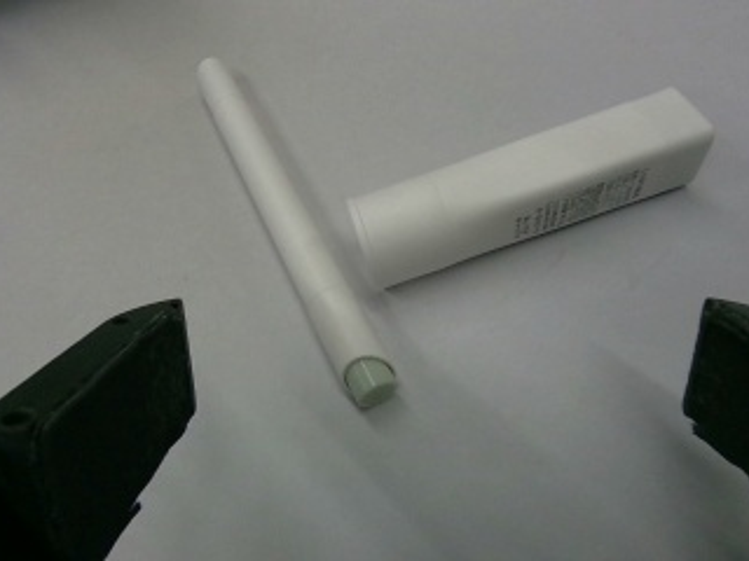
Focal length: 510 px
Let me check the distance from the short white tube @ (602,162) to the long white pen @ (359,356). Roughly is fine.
Roughly 0.07 m
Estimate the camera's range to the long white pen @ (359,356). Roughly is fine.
Roughly 0.11 m
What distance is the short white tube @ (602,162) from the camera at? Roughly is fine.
Roughly 0.12 m
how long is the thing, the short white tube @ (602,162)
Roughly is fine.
Roughly 0.09 m
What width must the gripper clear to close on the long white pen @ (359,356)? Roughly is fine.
Roughly 0.01 m
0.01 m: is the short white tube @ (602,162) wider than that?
Yes
